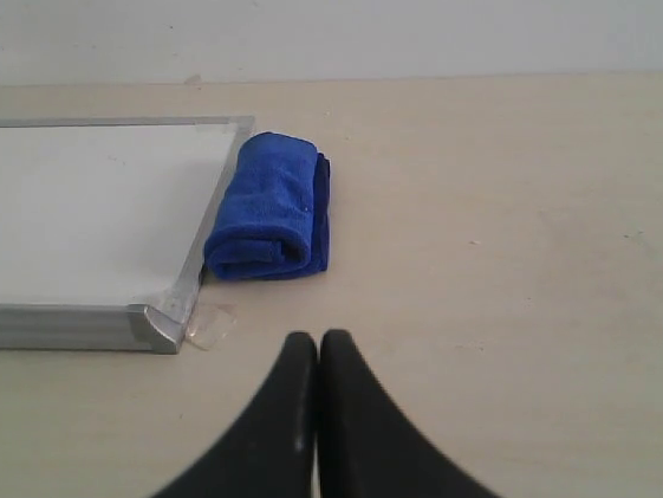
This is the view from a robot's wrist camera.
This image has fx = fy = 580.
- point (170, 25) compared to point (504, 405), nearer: Point (504, 405).
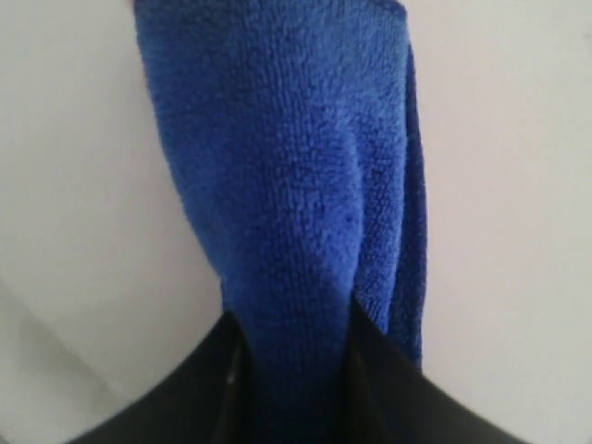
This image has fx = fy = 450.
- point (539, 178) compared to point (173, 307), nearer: Point (173, 307).
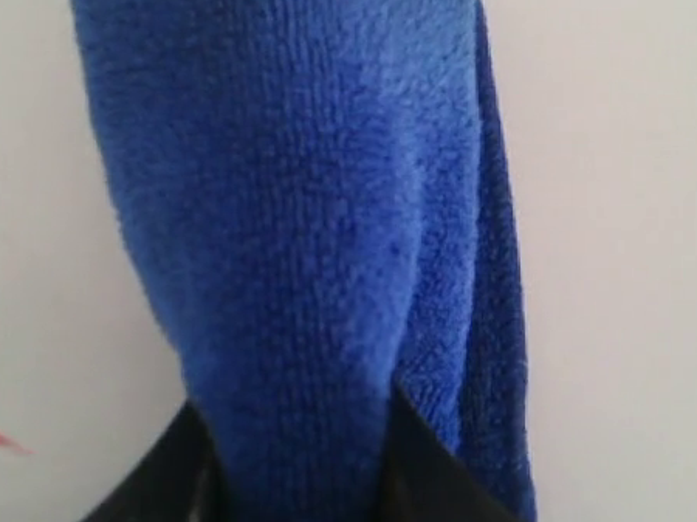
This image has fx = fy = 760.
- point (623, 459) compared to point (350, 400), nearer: Point (350, 400).
